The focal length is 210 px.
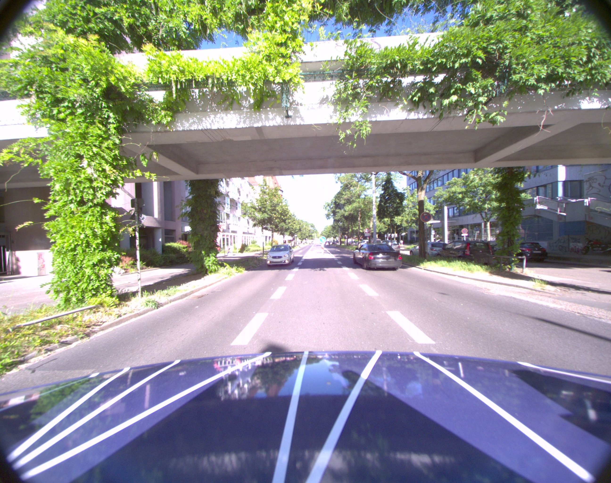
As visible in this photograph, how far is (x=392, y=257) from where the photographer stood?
33.0ft

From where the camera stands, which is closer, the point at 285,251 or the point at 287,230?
the point at 285,251

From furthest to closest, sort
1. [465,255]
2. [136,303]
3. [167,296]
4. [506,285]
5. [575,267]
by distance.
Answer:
1. [575,267]
2. [465,255]
3. [506,285]
4. [167,296]
5. [136,303]

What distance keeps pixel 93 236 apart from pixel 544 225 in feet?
133

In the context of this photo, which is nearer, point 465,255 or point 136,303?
point 136,303

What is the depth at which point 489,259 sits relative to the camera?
11.6 m

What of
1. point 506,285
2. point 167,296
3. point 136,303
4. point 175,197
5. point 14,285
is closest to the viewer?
point 136,303

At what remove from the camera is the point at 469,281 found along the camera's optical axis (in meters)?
8.59

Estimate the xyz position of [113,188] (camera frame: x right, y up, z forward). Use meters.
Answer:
(-4.56, 1.30, 5.06)

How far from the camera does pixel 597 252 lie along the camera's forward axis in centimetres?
1486

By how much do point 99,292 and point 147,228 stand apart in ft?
45.1

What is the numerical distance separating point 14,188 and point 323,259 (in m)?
17.8

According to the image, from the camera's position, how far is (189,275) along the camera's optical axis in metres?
10.5

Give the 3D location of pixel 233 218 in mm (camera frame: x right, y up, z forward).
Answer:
(-12882, 4413, 38008)

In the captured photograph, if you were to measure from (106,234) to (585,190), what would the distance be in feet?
91.5

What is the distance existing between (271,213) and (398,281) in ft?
46.2

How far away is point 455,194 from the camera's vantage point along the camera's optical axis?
76.0 feet

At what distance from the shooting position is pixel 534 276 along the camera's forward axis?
9.70 metres

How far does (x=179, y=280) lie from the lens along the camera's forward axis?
9.69 m

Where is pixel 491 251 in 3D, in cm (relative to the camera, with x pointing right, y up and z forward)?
(1026, -40, 1193)

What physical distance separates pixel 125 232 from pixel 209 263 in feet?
15.2

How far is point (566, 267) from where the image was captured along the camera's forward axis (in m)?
13.0

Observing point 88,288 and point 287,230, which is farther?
point 287,230
